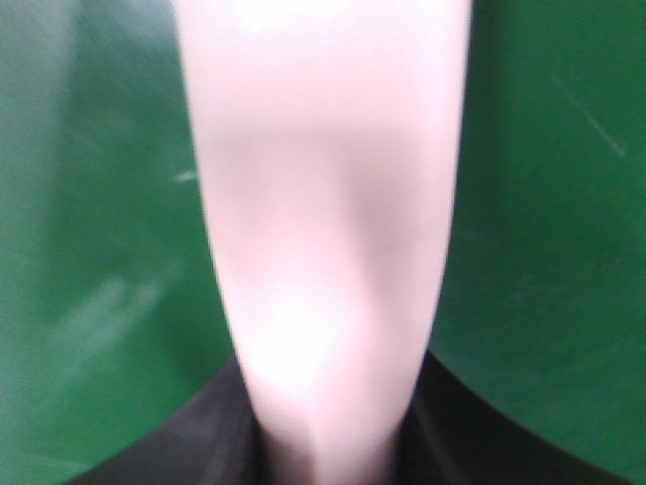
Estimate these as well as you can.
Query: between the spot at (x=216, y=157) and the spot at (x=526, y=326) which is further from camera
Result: the spot at (x=526, y=326)
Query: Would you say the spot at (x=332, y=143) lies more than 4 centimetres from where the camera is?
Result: yes
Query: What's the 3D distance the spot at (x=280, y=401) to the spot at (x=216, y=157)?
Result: 4.2 centimetres
